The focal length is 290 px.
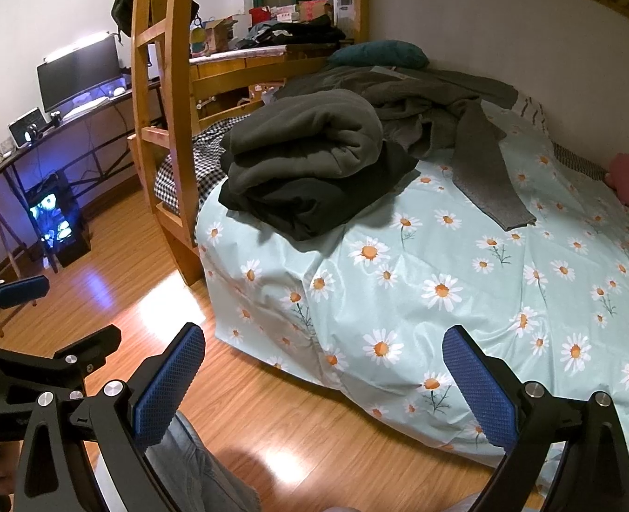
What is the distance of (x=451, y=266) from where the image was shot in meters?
0.429

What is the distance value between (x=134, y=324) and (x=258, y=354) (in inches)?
22.99

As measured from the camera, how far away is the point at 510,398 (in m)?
0.061

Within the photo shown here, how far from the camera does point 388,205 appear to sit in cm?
54.2

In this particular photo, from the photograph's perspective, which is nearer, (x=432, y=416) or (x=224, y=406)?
(x=432, y=416)

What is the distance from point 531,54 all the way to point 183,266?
1.781 m

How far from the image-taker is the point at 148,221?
1420mm

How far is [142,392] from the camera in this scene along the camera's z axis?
7.2 cm

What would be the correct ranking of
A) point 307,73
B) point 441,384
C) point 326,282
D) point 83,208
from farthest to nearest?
point 83,208, point 307,73, point 326,282, point 441,384

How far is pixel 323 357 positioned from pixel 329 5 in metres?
1.822

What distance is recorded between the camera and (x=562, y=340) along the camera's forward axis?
304 mm

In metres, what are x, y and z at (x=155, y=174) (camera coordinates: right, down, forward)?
(-0.473, -0.238, 0.735)

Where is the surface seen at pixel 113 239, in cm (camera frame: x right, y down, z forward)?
(-112.8, -8.9, 132.5)

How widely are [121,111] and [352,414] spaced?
2.096m

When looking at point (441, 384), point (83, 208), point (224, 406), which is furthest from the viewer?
point (83, 208)

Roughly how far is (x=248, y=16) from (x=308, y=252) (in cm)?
204.5

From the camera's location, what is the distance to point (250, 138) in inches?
15.65

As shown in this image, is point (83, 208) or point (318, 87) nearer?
point (318, 87)

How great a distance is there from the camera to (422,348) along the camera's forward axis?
0.385 m

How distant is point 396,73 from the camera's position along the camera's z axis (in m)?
0.910

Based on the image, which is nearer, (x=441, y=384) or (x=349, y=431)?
(x=441, y=384)

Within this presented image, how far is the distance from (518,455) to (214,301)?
75.1 cm

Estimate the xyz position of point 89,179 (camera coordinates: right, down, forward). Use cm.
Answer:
(-147.1, -48.6, 139.8)
